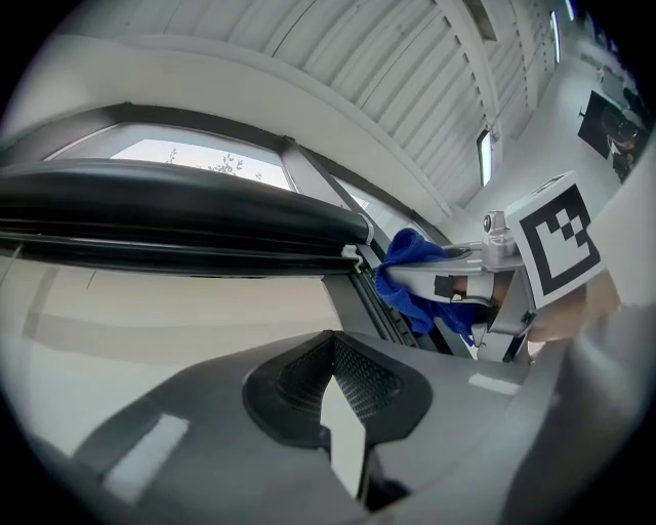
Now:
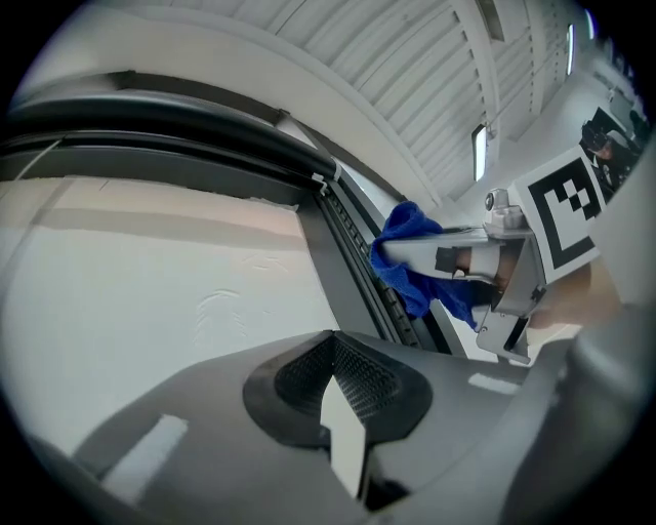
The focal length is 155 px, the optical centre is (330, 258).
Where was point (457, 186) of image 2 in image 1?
[465, 192]
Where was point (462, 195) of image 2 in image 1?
[470, 201]
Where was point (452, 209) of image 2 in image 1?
[461, 216]
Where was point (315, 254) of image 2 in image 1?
hidden
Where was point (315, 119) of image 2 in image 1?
[320, 143]
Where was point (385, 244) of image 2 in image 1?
moved
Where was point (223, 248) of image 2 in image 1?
hidden
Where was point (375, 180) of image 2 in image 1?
[384, 199]
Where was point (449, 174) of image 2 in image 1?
[455, 182]
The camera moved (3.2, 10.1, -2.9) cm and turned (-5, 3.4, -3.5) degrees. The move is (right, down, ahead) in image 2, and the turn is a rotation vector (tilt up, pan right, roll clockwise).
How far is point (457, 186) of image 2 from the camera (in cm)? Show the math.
In image 1: (465, 192)
Lens distortion: too large to triangulate
Depth by eye ~ 241.9 cm
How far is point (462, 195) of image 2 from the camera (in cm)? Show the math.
In image 1: (470, 201)
Lens distortion: too large to triangulate
Depth by eye ~ 246.3 cm
